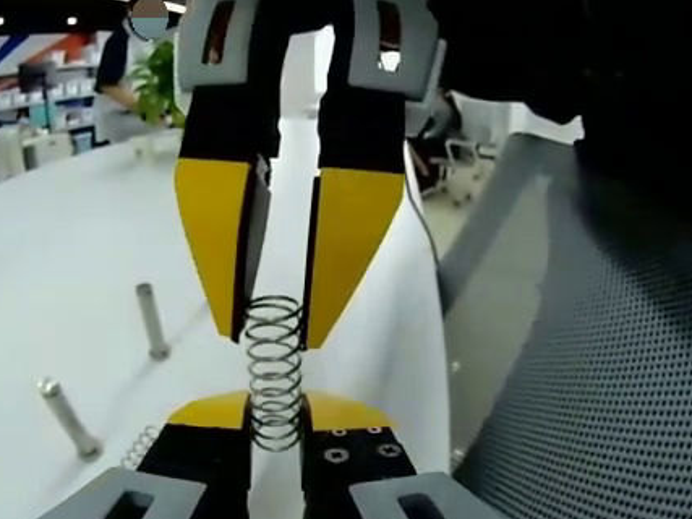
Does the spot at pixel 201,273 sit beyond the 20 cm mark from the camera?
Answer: no
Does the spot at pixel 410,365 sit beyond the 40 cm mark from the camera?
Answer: no
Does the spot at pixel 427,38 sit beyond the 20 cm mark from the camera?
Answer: no
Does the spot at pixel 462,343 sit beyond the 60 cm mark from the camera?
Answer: no
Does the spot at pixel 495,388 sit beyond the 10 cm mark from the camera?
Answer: yes
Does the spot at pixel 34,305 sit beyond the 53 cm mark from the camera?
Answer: no
